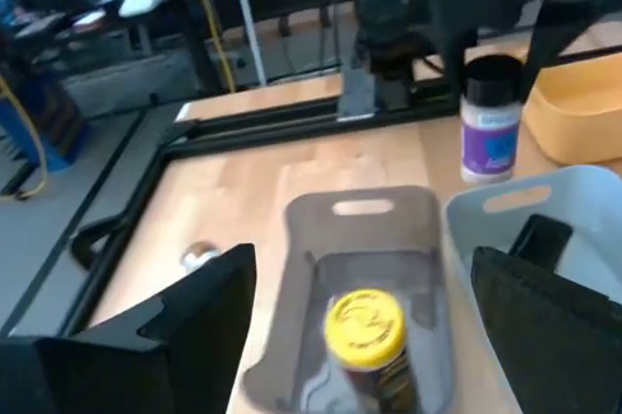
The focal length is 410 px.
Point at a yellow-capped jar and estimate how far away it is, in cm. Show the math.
Pixel: (366, 330)
Endpoints: (338, 359), (406, 348)
Span in the image = sqrt((406 - 338)**2 + (359 - 348)**2) = 69 px
Real span ~ 4.1 cm
Distance = focal length * real span / span in the image = 410 * 4.1 / 69 = 24.4 cm
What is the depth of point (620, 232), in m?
0.330
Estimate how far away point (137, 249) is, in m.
0.524
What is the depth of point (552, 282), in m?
0.081
